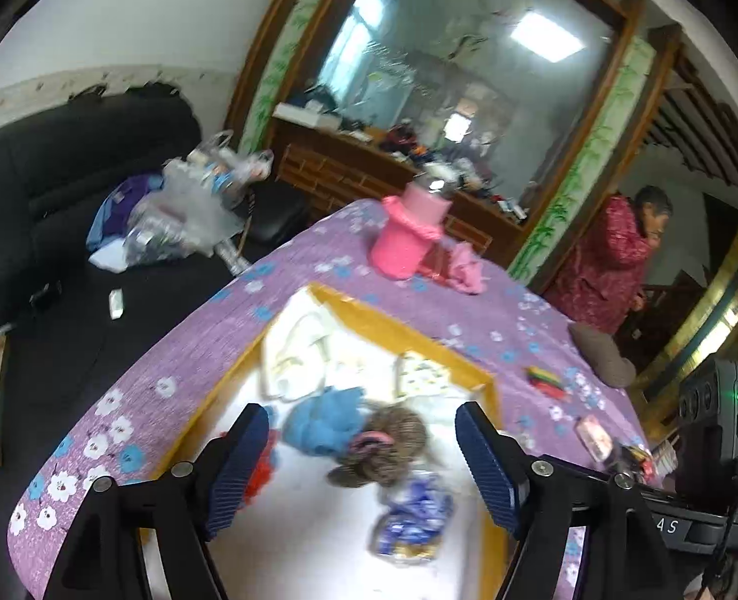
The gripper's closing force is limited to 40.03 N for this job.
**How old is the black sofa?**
The photo can't show how old the sofa is.

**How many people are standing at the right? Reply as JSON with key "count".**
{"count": 1}

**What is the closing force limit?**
40.03 N

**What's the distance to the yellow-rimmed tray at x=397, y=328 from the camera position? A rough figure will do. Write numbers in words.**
Thirty-two centimetres

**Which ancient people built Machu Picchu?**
The Inca

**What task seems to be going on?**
Sorting or picking up small items

